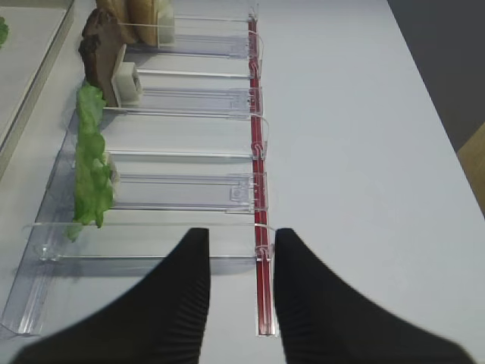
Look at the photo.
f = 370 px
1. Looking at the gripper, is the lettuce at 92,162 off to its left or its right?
left
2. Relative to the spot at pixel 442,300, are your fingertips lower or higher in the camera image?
higher
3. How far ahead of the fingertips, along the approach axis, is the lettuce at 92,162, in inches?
4.7
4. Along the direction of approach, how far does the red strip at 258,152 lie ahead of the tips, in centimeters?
23.9
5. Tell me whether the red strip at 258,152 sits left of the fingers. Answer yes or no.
no
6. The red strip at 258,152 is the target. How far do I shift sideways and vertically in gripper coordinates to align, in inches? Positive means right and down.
[0.6, 1.9]
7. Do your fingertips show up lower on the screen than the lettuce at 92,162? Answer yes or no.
yes
